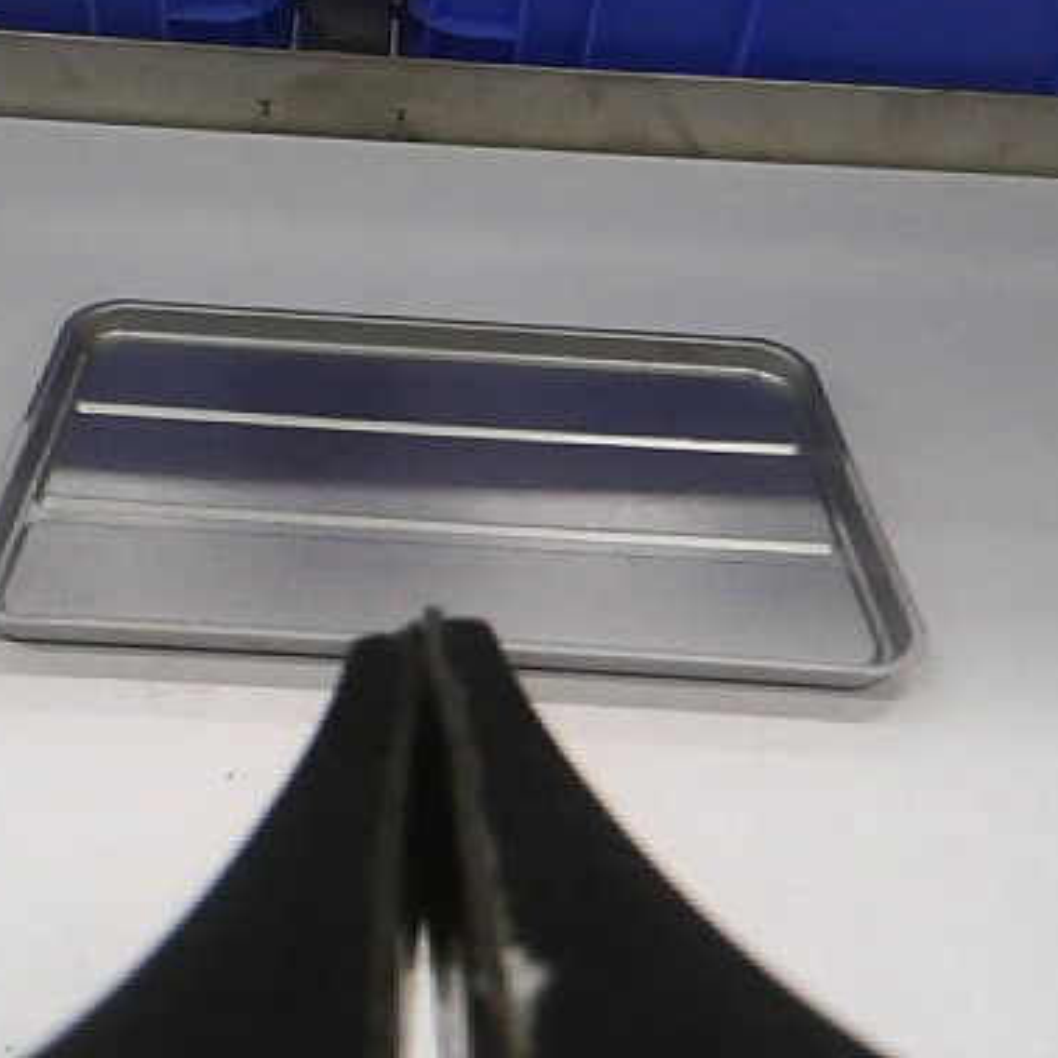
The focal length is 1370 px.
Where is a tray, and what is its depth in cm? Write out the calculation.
Position in the image: (230, 478)
Edge pixels: (7, 467), (874, 518)
Size in pixels = √((874 - 7)² + (518 - 467)²) = 868 px
Actual size ≈ 23.9 cm
Depth = focal length · actual size / size in pixels = 1370 · 23.9 / 868 = 37.7 cm
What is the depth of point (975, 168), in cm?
59.2
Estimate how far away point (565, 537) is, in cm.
37.5
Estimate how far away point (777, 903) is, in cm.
28.6
